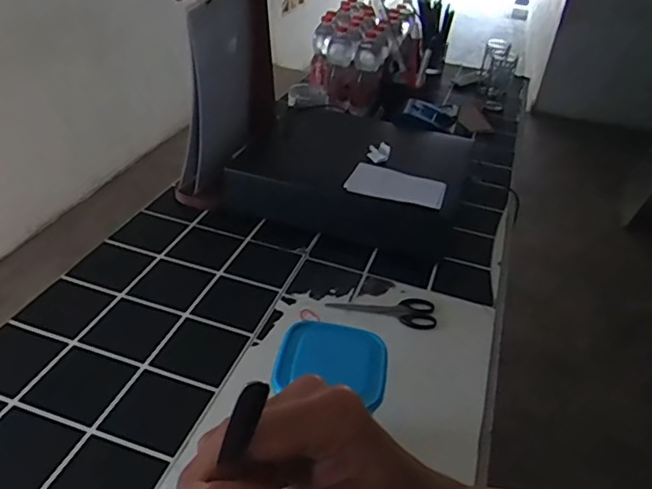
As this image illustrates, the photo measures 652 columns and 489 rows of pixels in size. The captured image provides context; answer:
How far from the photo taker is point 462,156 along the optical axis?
1114 mm

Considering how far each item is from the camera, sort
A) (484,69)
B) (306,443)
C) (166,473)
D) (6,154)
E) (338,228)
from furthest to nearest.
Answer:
(6,154) → (484,69) → (338,228) → (166,473) → (306,443)

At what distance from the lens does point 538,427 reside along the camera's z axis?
1845mm

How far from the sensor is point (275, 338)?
727 mm

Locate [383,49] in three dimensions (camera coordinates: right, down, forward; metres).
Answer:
(0.128, -0.435, 1.261)

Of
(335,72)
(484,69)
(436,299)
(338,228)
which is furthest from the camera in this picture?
(484,69)

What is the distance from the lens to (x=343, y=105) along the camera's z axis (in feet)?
4.306

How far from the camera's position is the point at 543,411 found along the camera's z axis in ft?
6.076

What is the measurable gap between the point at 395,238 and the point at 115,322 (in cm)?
43.4

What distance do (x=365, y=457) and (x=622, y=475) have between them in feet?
6.215

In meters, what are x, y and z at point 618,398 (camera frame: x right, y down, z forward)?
(0.925, 0.487, 1.789)

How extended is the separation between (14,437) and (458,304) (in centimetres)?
57.4

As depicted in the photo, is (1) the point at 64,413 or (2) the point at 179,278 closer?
(1) the point at 64,413

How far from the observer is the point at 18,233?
7.481ft

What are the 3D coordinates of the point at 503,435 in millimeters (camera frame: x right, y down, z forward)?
(576, 619, 1836)

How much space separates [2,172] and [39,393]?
191.9 cm

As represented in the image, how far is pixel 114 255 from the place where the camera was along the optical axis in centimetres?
84.5

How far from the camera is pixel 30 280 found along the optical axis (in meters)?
2.121

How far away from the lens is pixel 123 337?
70.9 centimetres

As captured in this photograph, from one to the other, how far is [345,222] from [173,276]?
0.280 metres

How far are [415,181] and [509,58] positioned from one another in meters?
0.646

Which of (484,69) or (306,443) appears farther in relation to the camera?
(484,69)

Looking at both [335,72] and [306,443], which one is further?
[335,72]
